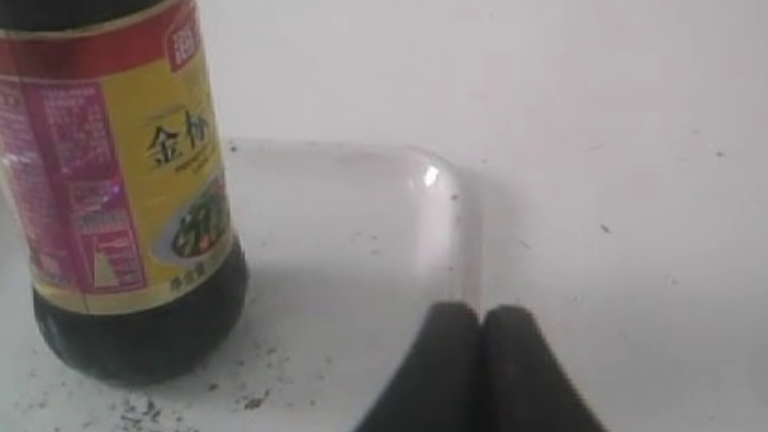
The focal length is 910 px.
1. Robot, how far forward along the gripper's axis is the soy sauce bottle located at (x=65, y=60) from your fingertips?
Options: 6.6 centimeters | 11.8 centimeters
11.8 centimeters
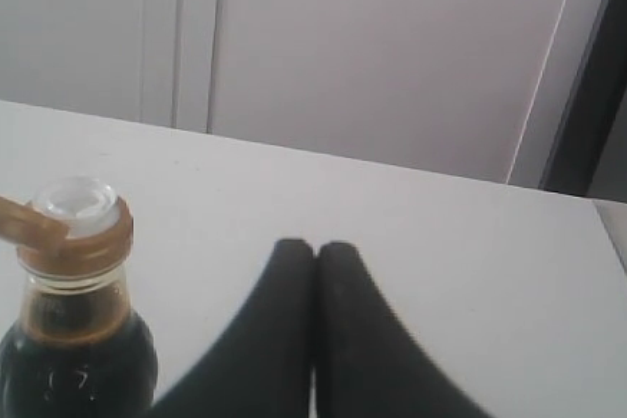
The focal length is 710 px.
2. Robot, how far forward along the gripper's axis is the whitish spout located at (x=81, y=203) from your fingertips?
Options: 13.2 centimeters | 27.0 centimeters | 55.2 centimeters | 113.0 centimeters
13.2 centimeters
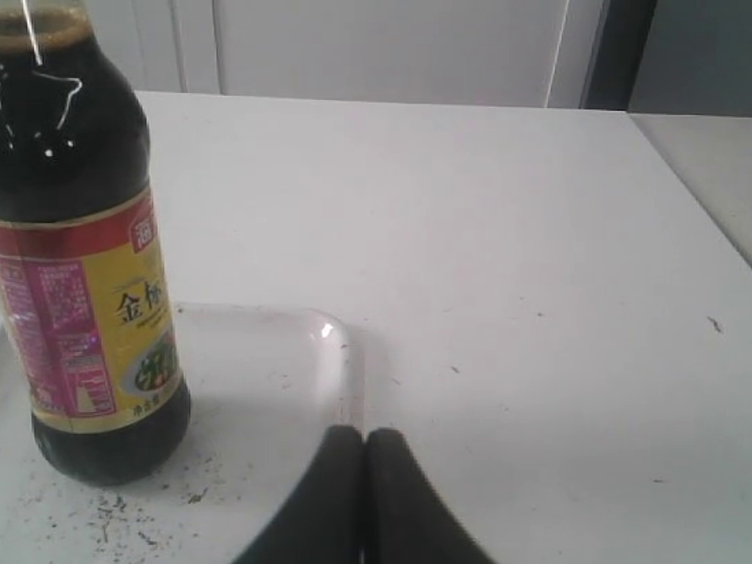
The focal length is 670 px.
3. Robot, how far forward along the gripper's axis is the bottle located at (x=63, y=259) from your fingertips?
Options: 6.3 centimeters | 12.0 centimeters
12.0 centimeters
